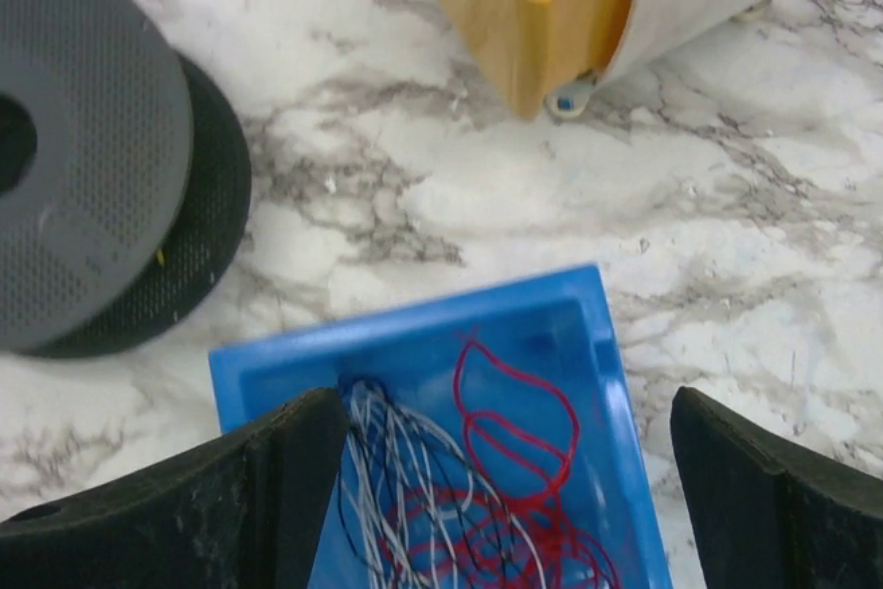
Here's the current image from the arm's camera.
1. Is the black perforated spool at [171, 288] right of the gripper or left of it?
left
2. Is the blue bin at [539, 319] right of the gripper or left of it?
right
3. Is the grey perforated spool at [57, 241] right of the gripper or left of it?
left
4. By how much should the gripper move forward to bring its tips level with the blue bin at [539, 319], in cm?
approx. 8 centimeters
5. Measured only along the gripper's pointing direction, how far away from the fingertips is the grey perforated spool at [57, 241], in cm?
approx. 12 centimeters
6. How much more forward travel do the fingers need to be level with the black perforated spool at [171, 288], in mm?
approx. 146 millimeters
